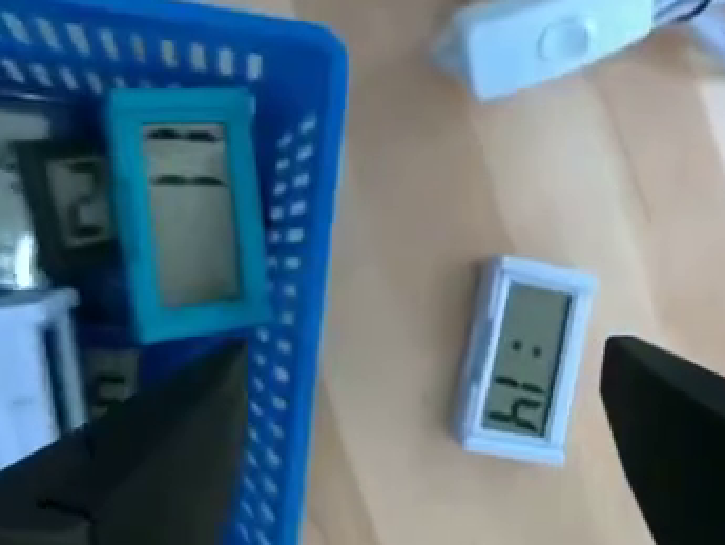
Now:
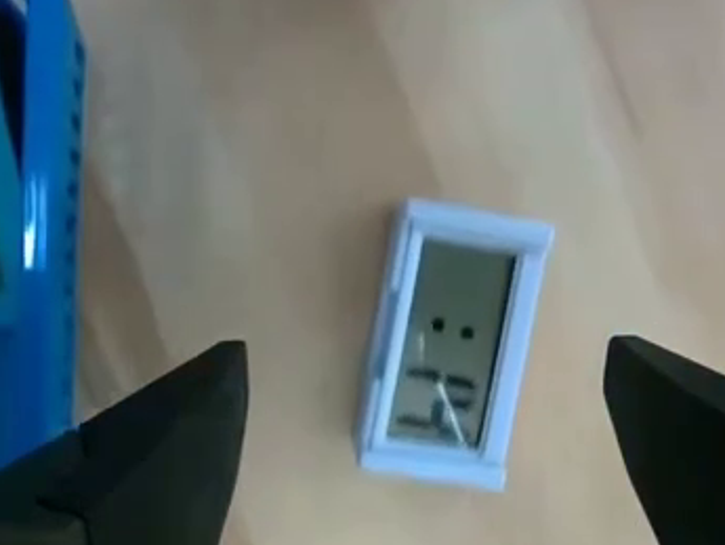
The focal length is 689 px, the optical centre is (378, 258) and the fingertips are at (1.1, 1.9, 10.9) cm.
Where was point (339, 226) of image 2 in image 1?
[443, 272]
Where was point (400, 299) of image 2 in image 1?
[493, 325]
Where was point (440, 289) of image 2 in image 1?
[519, 319]
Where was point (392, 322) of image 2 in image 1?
[487, 342]
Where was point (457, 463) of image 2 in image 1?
[530, 447]
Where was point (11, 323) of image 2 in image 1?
[253, 327]
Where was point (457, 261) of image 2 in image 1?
[532, 299]
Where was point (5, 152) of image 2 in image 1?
[257, 209]
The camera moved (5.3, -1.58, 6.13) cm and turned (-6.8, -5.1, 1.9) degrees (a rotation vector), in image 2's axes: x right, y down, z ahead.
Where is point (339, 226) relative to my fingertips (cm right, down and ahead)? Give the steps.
In image 1: (443, 272)
Lens distortion: small
Without the rotation = (443, 272) rotated by (6.8, 5.1, -1.9) degrees = (505, 186)
Shift in x = 505 - 339 = 166 px
Pixels from centre = 505 - 378 = 127 px
Depth = (focal length × move right - pixels from centre × move ahead) / shift = (689 × 5.3 - 127 × 6.13) / 166 = (3651.7 - 778.51) / 166 = 2873.19 / 166 = 17.3 cm
Right of the camera = (x - centre x) × depth / focal length = (339 - 378) × 17.3 / 689 = -1.0 cm
Down from the camera = (y - centre y) × depth / focal length = (226 - 258) × 17.3 / 689 = -0.8 cm
Offset = (right, down, depth) - fingertips = (-1.0, -0.8, 17.3) - (1.1, 1.9, 10.9) = (-2.1, -2.7, 6.4) cm
Between the fingers? no
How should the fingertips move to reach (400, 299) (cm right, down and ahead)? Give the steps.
In image 1: (493, 325)
Lens distortion: small
Without the rotation = (493, 325) rotated by (6.8, 5.1, -1.9) degrees = (557, 239)
Shift in x = 557 - 400 = 157 px
Pixels from centre = 557 - 378 = 179 px
Depth = (focal length × move right - pixels from centre × move ahead) / shift = (689 × 5.3 - 179 × 6.13) / 157 = (3651.7 - 1097.27) / 157 = 2554.43 / 157 = 16.3 cm
Right of the camera = (x - centre x) × depth / focal length = (400 - 378) × 16.3 / 689 = 0.5 cm
Down from the camera = (y - centre y) × depth / focal length = (299 - 258) × 16.3 / 689 = 1.0 cm
Offset = (right, down, depth) - fingertips = (0.5, 1.0, 16.3) - (1.1, 1.9, 10.9) = (-0.6, -0.9, 5.4) cm
Between the fingers? no
